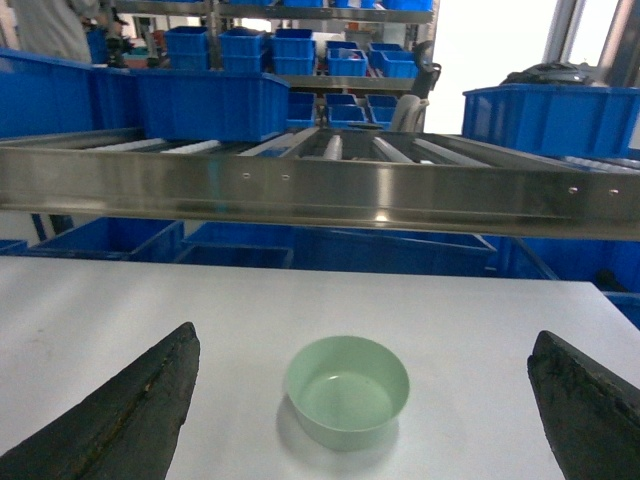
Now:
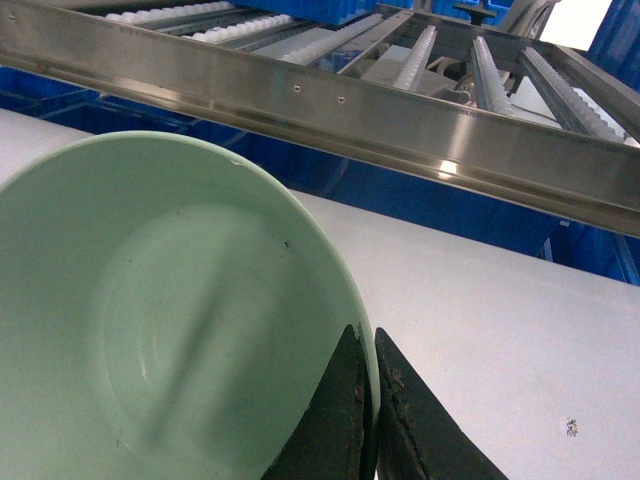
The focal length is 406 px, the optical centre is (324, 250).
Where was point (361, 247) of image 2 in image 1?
[329, 299]
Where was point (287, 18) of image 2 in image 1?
[216, 142]
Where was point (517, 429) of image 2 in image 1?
[513, 407]
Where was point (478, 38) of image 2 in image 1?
[376, 138]
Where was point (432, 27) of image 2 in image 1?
[336, 136]
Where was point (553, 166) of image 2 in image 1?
[465, 195]
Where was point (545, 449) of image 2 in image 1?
hidden
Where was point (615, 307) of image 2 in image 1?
[553, 300]
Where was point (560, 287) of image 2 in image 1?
[505, 295]
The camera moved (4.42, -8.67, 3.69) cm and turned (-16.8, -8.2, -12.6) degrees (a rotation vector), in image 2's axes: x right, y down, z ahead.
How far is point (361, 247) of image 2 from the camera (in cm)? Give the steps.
Same point in image 1: (329, 299)
Lens distortion: small
Without the rotation = (329, 299) rotated by (16.8, 8.2, 12.6) degrees = (390, 186)
Shift in y = 186 - 247 = -61 px
Pixels from centre = 186 - 250 = -64 px
Depth = (focal length * move down - pixels from centre * move ahead) / shift = (406 * (-8.67) - (-64) * 3.69) / (-61) = (-3520.02 - (-236.16)) / (-61) = -3283.86 / (-61) = 53.8 cm
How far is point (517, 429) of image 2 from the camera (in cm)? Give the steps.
Same point in image 1: (513, 407)
Lens distortion: small
Without the rotation = (513, 407) rotated by (16.8, 8.2, 12.6) degrees = (543, 330)
Shift in y = 330 - 429 = -99 px
Pixels from centre = 330 - 250 = 80 px
Depth = (focal length * move down - pixels from centre * move ahead) / shift = (406 * (-8.67) - 80 * 3.69) / (-99) = (-3520.02 - 295.2) / (-99) = -3815.22 / (-99) = 38.5 cm
